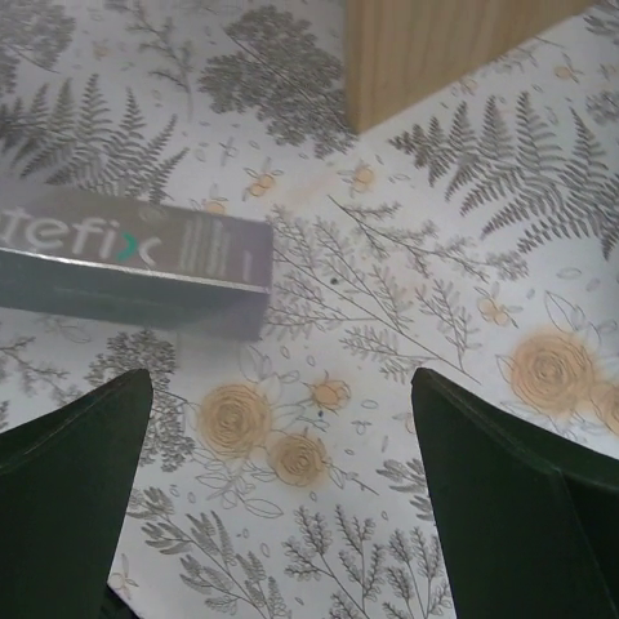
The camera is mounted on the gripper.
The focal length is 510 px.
The approach-axis offset between the TCP and the silver toothpaste box at [27, 245] is 6 centimetres.
The silver toothpaste box at [27, 245] is positioned to the gripper's left.
